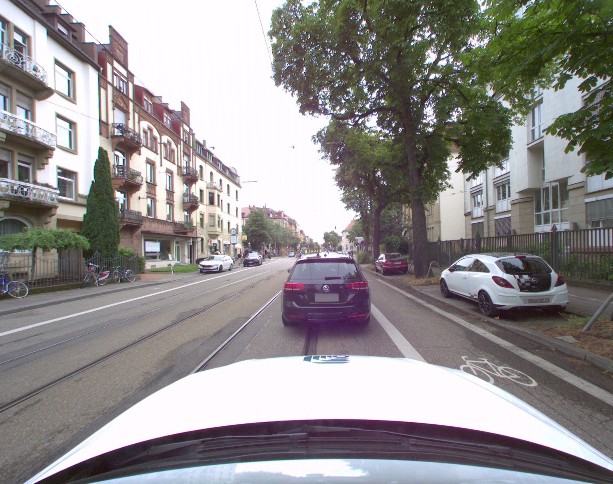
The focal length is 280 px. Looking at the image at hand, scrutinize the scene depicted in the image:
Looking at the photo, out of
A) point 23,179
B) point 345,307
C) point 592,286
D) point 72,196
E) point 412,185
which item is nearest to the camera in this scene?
point 345,307

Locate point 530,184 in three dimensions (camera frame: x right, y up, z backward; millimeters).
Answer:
(15505, 3936, -18571)

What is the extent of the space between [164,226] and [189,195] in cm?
760

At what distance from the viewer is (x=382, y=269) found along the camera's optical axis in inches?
709

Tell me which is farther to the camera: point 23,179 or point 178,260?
point 178,260

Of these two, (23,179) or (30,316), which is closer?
(30,316)

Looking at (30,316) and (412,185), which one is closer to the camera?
(30,316)

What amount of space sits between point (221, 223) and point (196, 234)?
6698 mm

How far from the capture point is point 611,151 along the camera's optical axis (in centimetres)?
417

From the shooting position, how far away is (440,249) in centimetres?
2061

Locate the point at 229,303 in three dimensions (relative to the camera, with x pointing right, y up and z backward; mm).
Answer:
(-2325, -1848, -8631)

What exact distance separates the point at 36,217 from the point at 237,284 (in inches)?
534

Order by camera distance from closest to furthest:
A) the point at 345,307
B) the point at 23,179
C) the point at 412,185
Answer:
the point at 345,307 < the point at 412,185 < the point at 23,179

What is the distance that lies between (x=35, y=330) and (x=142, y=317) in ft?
6.24

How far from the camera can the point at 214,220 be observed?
43184mm

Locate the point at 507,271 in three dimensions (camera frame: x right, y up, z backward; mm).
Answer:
(4574, -668, -6095)

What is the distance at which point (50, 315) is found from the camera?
25.6ft

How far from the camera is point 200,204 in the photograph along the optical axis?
40.7 metres

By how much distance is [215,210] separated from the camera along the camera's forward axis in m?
43.3

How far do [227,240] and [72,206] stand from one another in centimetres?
3142

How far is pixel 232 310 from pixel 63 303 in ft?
23.0

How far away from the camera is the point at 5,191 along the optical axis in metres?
15.3

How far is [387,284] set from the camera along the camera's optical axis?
12.9 metres
